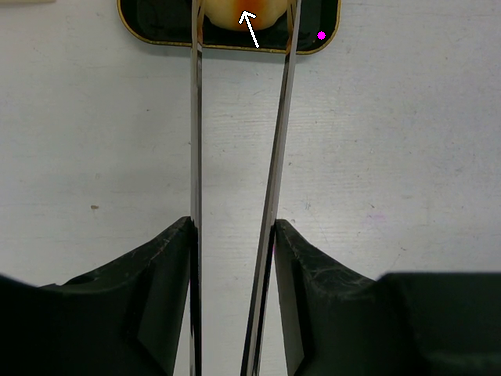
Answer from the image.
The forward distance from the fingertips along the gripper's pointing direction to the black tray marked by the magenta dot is 196 millimeters.
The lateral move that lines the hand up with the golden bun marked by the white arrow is 4 millimeters to the right.
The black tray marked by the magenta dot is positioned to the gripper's right.
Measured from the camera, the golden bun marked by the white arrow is 232 millimeters away.
